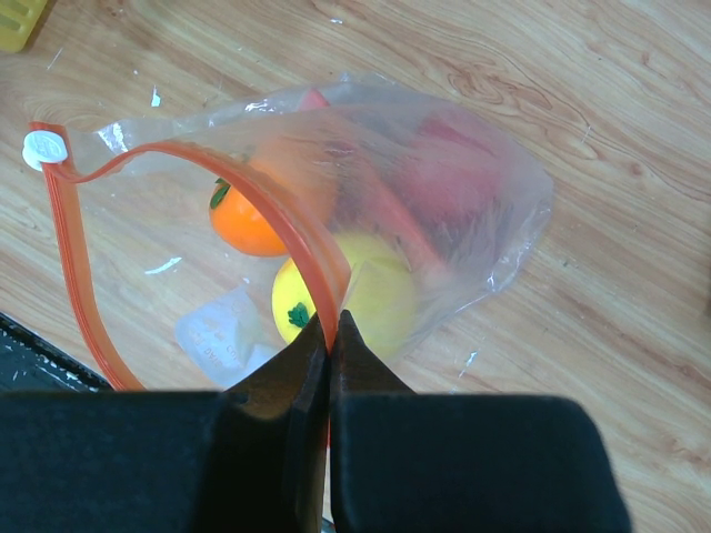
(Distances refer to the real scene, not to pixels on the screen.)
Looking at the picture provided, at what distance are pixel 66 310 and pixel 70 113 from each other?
0.541 feet

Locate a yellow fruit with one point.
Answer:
(367, 300)

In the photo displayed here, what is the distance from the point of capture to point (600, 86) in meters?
0.327

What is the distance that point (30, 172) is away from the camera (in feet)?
1.182

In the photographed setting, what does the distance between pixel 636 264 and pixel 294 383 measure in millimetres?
339

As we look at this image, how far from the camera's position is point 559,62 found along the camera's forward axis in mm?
329

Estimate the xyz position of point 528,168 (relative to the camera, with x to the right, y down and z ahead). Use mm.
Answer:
(136, -74, 333)

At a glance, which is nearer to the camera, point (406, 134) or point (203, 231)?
point (406, 134)

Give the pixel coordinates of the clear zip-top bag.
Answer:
(456, 211)

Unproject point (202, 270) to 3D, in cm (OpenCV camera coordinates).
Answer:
(-12.3, 0.5, 35.4)

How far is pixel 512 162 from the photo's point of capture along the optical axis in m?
0.333

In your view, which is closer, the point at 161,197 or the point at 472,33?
the point at 472,33

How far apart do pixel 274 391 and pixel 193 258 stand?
30.0 centimetres

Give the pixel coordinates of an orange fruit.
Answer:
[242, 222]

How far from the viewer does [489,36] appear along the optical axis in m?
0.331

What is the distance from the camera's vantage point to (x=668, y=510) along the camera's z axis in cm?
33.8

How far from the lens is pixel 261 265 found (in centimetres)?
35.0

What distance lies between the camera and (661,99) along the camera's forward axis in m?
0.325

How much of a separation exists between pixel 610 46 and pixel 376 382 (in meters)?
0.362
